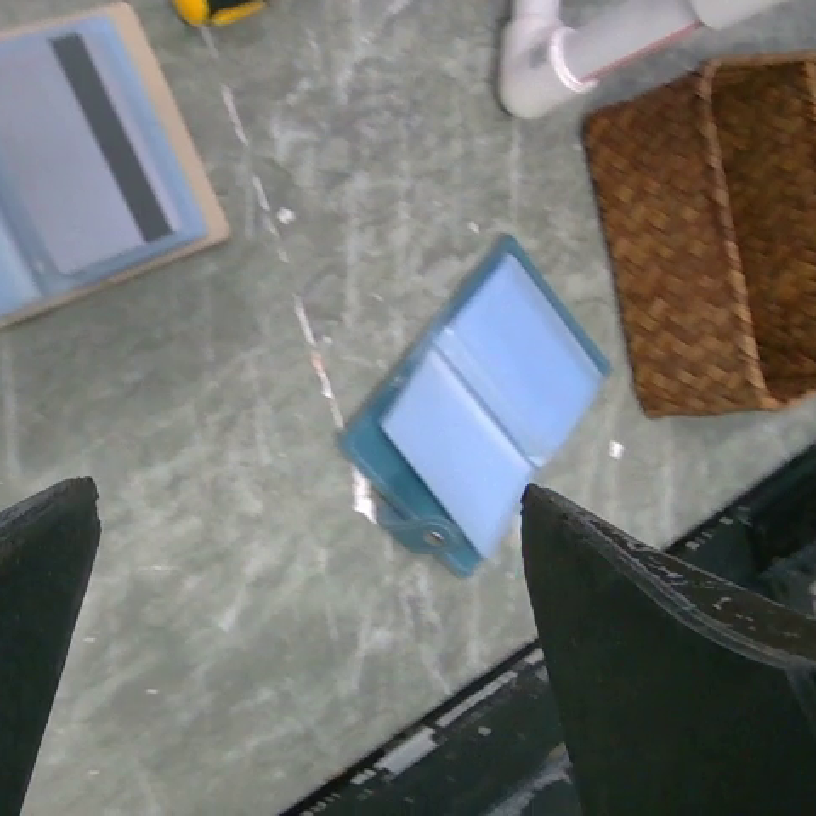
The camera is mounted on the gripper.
Input: lateral offset of the wicker tray near column 770, row 165 from the gripper fingers?
Output: right: 27.1 centimeters
Input: From the jaws, how far left or right is the card holder near column 466, row 420?
Output: right: 7.0 centimeters
Input: Is the gripper going to be short of the wicker tray near column 770, row 165 even after moving 17 centimeters in the direction it points? (yes/no)
Output: yes
